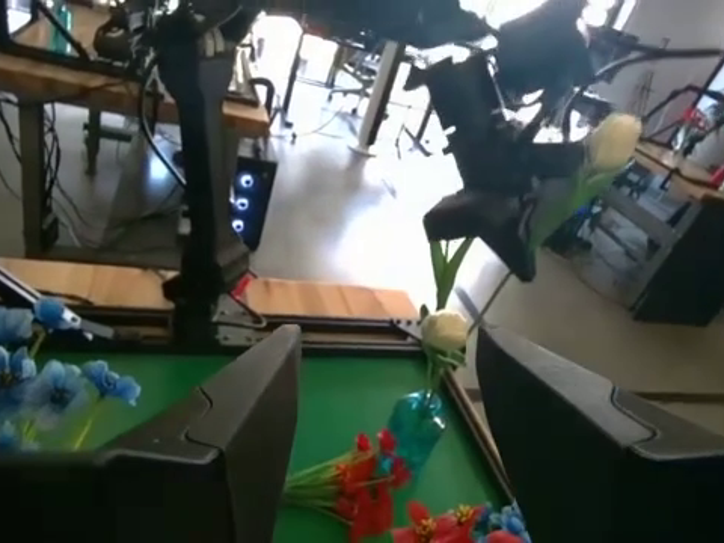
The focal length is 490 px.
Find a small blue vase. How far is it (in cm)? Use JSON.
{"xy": [415, 424], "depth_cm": 56.7}
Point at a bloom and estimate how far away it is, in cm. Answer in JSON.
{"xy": [0, 325], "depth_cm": 26.9}
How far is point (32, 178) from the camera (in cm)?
147.2
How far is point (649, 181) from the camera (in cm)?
323.6
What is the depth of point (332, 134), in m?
4.392
